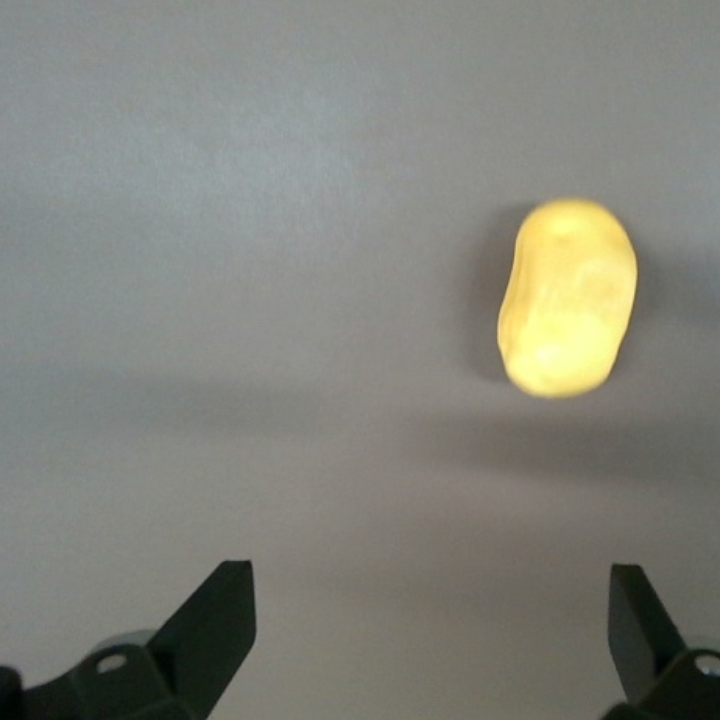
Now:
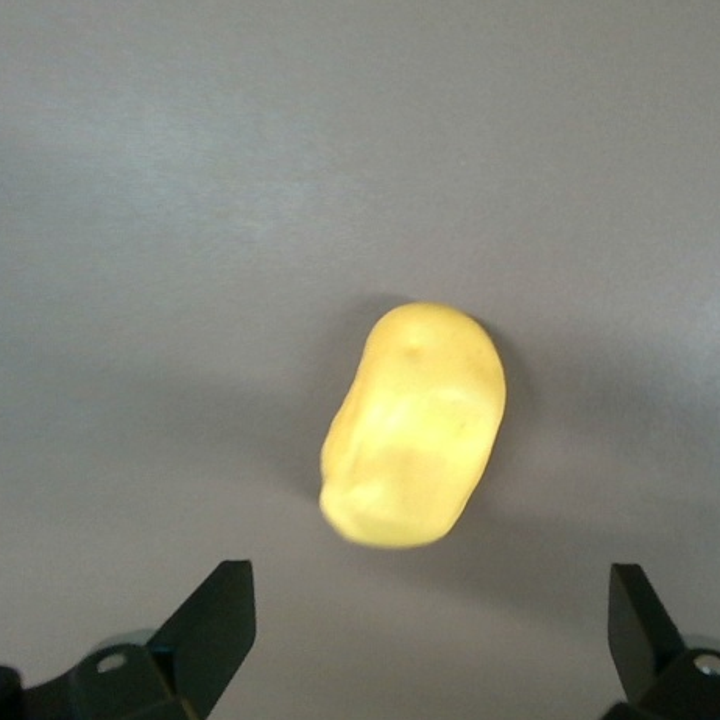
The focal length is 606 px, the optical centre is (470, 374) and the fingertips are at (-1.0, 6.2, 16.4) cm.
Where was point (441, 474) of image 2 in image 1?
[600, 329]
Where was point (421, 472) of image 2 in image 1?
[584, 330]
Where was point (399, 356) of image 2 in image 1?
[553, 242]
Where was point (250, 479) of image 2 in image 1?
[437, 370]
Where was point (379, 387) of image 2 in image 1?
[542, 269]
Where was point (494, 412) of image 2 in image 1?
[630, 273]
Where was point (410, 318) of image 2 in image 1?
[553, 212]
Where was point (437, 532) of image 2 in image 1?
[601, 375]
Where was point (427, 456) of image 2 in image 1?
[587, 317]
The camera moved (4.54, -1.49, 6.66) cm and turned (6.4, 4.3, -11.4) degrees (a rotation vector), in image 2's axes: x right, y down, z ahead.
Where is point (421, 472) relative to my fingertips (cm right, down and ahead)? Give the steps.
Match in image 1: (584, 330)
Lens distortion: small
Corrected for the turn = (584, 330) rotated by (-6.4, -4.3, 11.4) degrees = (537, 416)
Parallax in x = 537 - 421 = 116 px
Pixels from centre = 537 - 470 = 67 px
Depth = (focal length · move right - pixels from centre · move ahead) / parallax = (606 · 4.54 - 67 · 6.66) / 116 = (2751.24 - 446.22) / 116 = 2305.02 / 116 = 19.9 cm
Right of the camera = (x - centre x) · depth / focal length = (421 - 470) · 19.9 / 606 = -1.6 cm
Down from the camera = (y - centre y) · depth / focal length = (472 - 374) · 19.9 / 606 = 3.2 cm
Offset = (right, down, depth) - fingertips = (-1.6, 3.2, 19.9) - (-1.0, 6.2, 16.4) = (-0.6, -3.0, 3.5) cm
Would closing now pinch that exact spot? no
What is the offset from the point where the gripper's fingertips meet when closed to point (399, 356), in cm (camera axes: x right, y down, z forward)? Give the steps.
Match in image 1: (553, 242)
Lens distortion: small
Corrected for the turn = (553, 242) rotated by (-6.4, -4.3, 11.4) degrees = (523, 326)
Parallax in x = 523 - 399 = 124 px
Pixels from centre = 523 - 470 = 53 px
Depth = (focal length · move right - pixels from centre · move ahead) / parallax = (606 · 4.54 - 53 · 6.66) / 124 = (2751.24 - 352.98) / 124 = 2398.26 / 124 = 19.3 cm
Right of the camera = (x - centre x) · depth / focal length = (399 - 470) · 19.3 / 606 = -2.3 cm
Down from the camera = (y - centre y) · depth / focal length = (356 - 374) · 19.3 / 606 = -0.6 cm
Offset = (right, down, depth) - fingertips = (-2.3, -0.6, 19.3) - (-1.0, 6.2, 16.4) = (-1.3, -6.8, 2.9) cm
Would closing now pinch that exact spot? no
